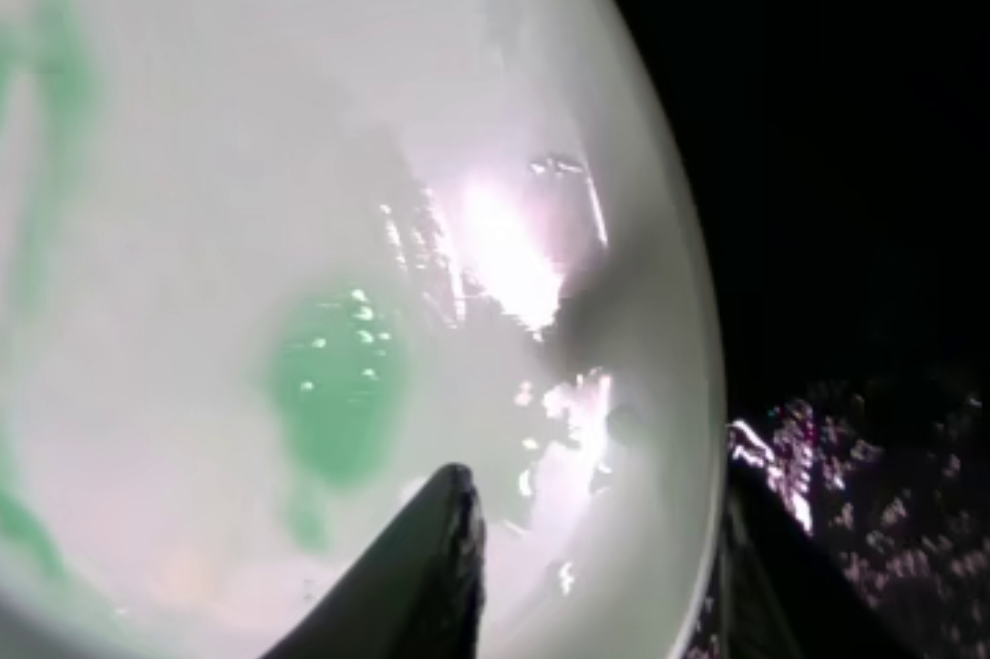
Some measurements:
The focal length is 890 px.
In the end effector's own frame, reaching the white plate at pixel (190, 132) takes a move of 5.0 cm to the left, 3.3 cm up and 3.5 cm forward.
